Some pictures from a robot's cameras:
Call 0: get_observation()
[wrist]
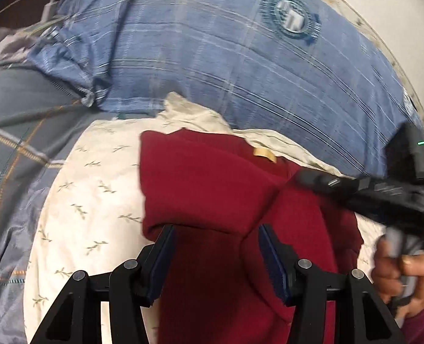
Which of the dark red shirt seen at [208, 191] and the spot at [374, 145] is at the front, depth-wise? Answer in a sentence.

Between the dark red shirt seen at [208, 191] and the spot at [374, 145], the lens is nearest to the dark red shirt seen at [208, 191].

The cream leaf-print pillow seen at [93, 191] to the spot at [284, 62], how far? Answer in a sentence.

The direct distance between the cream leaf-print pillow seen at [93, 191] and the spot at [284, 62] works out to 445mm.

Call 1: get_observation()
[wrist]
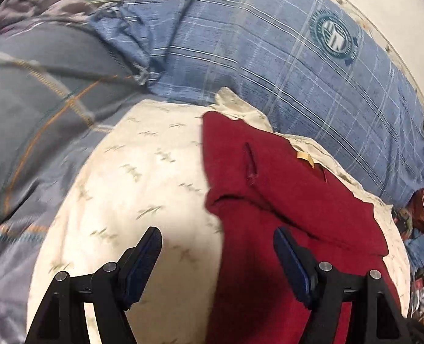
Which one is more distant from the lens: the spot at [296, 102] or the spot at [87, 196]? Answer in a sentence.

Comparing how far the spot at [296, 102] and the spot at [87, 196] are from the camera, the farther is the spot at [296, 102].

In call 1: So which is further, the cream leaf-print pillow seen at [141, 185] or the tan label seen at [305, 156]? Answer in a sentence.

Between the tan label seen at [305, 156] and the cream leaf-print pillow seen at [141, 185], the one that lies farther from the camera is the tan label.

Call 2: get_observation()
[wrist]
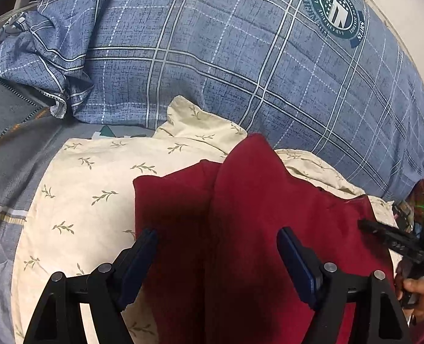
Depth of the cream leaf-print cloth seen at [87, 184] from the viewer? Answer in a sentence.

From the lens, the cream leaf-print cloth seen at [87, 184] is about 163mm away.

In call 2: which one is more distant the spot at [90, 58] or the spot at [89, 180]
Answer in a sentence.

Of the pair the spot at [90, 58] and the spot at [89, 180], the one farther out is the spot at [90, 58].

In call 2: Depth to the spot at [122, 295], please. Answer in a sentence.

As far as I can tell, the spot at [122, 295] is 60mm from the camera.

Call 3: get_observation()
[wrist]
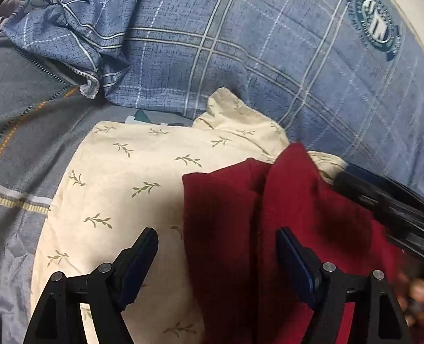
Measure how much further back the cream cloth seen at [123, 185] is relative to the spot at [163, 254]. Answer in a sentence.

Relative to the camera, the cream cloth seen at [123, 185] is deeper than the spot at [163, 254] by 26mm.

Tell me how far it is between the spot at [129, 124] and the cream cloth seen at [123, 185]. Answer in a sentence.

The vector from the spot at [129, 124] to the cream cloth seen at [123, 185] has a length of 99mm.

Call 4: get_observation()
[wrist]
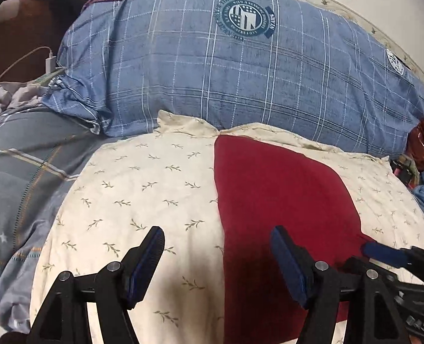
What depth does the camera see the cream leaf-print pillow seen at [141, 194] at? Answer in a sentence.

The camera sees the cream leaf-print pillow seen at [141, 194] at a depth of 280mm.

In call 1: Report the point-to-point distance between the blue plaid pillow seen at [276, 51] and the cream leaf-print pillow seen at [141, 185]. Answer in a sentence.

The distance of the blue plaid pillow seen at [276, 51] from the cream leaf-print pillow seen at [141, 185] is about 395mm.

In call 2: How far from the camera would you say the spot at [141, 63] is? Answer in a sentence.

The spot at [141, 63] is at a depth of 217mm.

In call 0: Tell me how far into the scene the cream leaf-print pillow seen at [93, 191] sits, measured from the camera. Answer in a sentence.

The picture puts the cream leaf-print pillow seen at [93, 191] at a depth of 206mm.

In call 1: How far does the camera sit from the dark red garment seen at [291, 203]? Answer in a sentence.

Relative to the camera, the dark red garment seen at [291, 203] sits at a depth of 219mm.

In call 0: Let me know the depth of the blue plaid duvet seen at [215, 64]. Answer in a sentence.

Looking through the camera, the blue plaid duvet seen at [215, 64] is about 349mm away.

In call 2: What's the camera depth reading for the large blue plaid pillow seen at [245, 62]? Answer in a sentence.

The scene depth at the large blue plaid pillow seen at [245, 62] is 238mm.

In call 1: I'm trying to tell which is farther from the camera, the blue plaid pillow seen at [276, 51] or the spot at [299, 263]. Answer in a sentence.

Looking at the blue plaid pillow seen at [276, 51] and the spot at [299, 263], the one further back is the blue plaid pillow seen at [276, 51].

